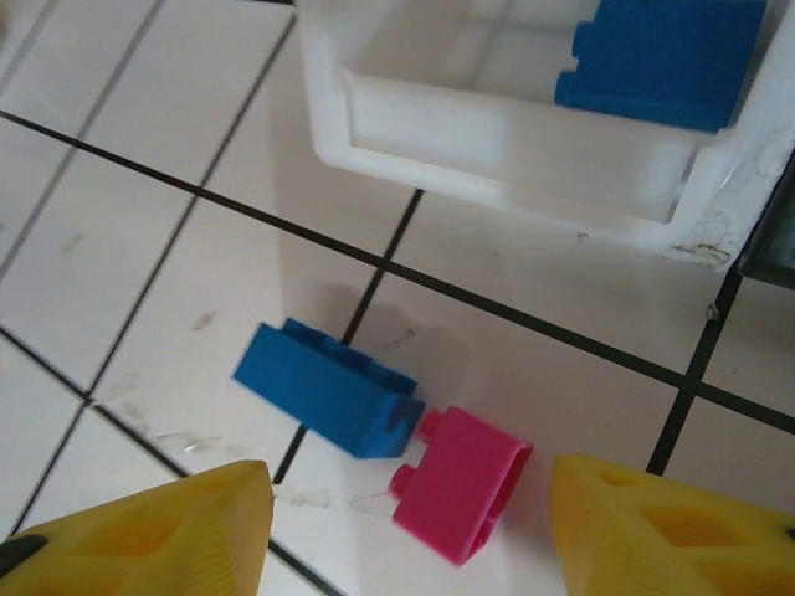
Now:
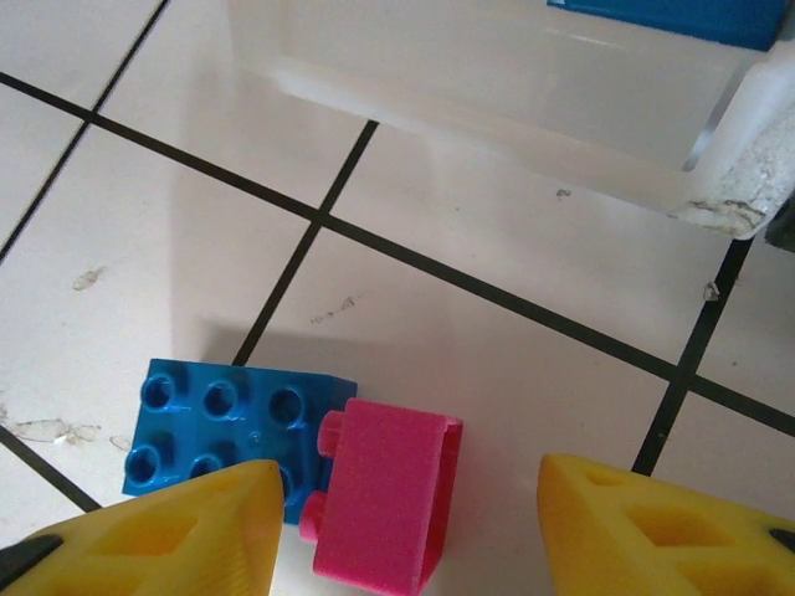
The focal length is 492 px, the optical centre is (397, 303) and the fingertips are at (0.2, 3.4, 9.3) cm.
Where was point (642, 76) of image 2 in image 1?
[626, 154]
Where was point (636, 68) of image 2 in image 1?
[621, 149]
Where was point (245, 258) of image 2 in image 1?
[326, 299]
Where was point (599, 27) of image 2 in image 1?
[592, 119]
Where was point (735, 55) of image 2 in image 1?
[691, 138]
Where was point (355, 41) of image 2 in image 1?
[404, 136]
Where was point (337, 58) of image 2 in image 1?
[391, 149]
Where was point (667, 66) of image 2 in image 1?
[643, 147]
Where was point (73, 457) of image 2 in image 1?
[200, 462]
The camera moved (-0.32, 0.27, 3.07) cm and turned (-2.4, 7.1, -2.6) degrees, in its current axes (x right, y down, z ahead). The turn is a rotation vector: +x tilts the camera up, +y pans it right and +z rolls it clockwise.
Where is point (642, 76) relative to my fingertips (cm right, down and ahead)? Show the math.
In image 1: (626, 154)
Lens distortion: small
Corrected for the turn = (626, 154) rotated by (2.4, -7.1, 2.6) degrees = (565, 148)
Shift in x = 565 − 642 = -77 px
Pixels from centre = 565 − 397 = 168 px
Depth = (focal length × move right − pixels from centre × move ahead) ÷ shift = (492 × (-0.32) − 168 × 3.07) ÷ (-77) = (-157.44 − 515.76) ÷ (-77) = -673.2 ÷ (-77) = 8.7 cm
Right of the camera = (x − centre x) × depth ÷ focal length = (642 − 397) × 8.7 ÷ 492 = 4.3 cm
Down from the camera = (y − centre y) × depth ÷ focal length = (76 − 303) × 8.7 ÷ 492 = -4.0 cm
Offset = (right, down, depth) − fingertips = (4.3, -4.0, 8.7) − (0.2, 3.4, 9.3) = (4.1, -7.4, -0.6) cm
Would the fingertips close on that exact spot? no
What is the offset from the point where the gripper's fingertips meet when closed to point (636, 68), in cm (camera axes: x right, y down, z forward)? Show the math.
In image 1: (621, 149)
Lens distortion: small
Corrected for the turn = (621, 149) rotated by (2.4, -7.1, 2.6) degrees = (560, 143)
Shift in x = 560 − 636 = -76 px
Pixels from centre = 560 − 397 = 163 px
Depth = (focal length × move right − pixels from centre × move ahead) ÷ shift = (492 × (-0.32) − 163 × 3.07) ÷ (-76) = (-157.44 − 500.41) ÷ (-76) = -657.85 ÷ (-76) = 8.7 cm
Right of the camera = (x − centre x) × depth ÷ focal length = (636 − 397) × 8.7 ÷ 492 = 4.2 cm
Down from the camera = (y − centre y) × depth ÷ focal length = (68 − 303) × 8.7 ÷ 492 = -4.2 cm
Offset = (right, down, depth) − fingertips = (4.2, -4.2, 8.7) − (0.2, 3.4, 9.3) = (4.0, -7.6, -0.6) cm
Would the fingertips close on that exact spot? no
